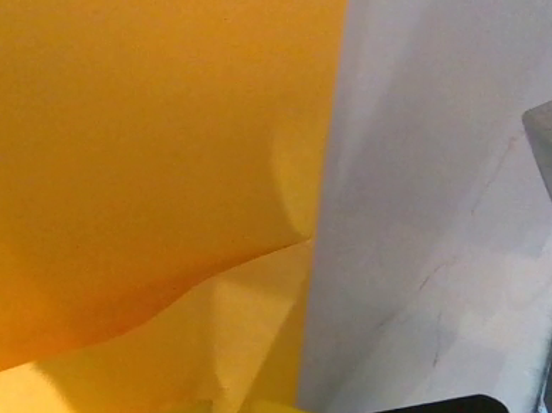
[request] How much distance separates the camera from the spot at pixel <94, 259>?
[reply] 88 millimetres.
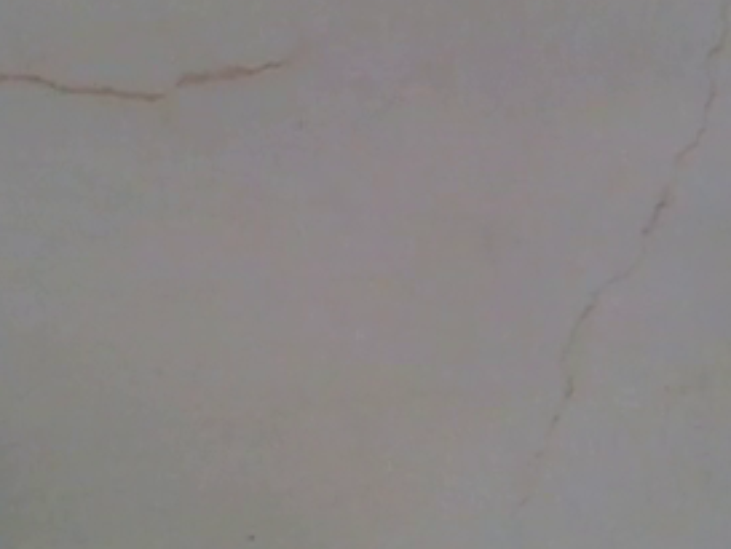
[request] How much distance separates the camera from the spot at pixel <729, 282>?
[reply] 307 millimetres.
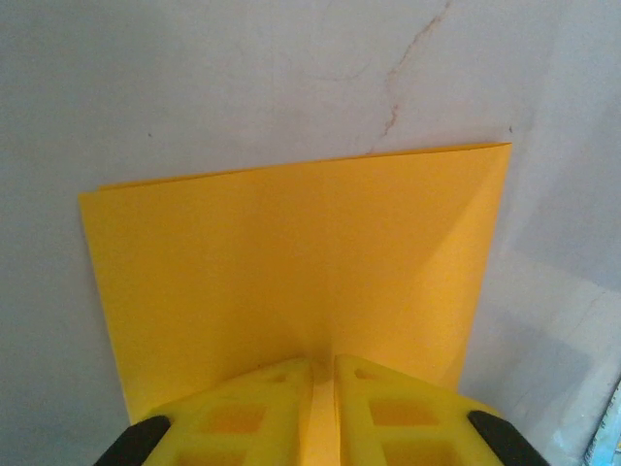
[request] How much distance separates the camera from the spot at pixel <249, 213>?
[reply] 70 millimetres.
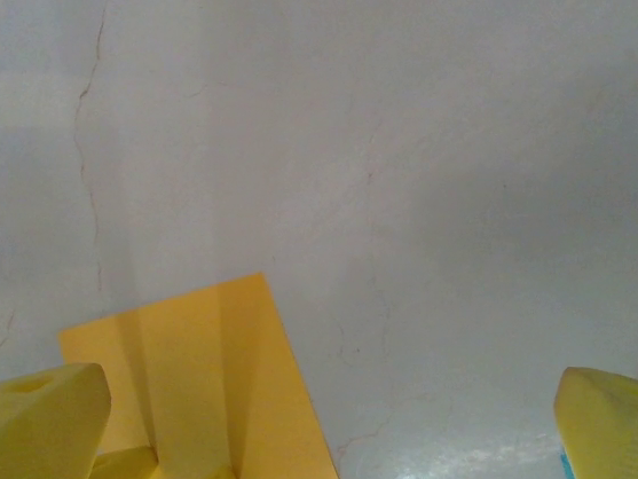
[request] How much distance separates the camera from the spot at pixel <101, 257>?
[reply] 252 millimetres.
